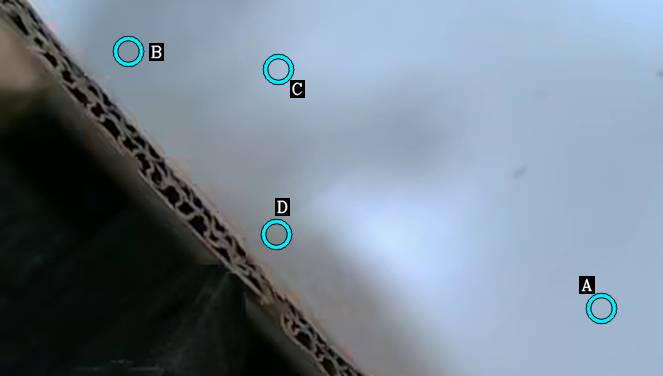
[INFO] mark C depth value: 30.3 cm
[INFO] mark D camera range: 31.7 cm
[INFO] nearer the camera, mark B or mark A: Mark B
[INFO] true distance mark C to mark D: 6.9 cm
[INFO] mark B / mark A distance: 24.7 cm
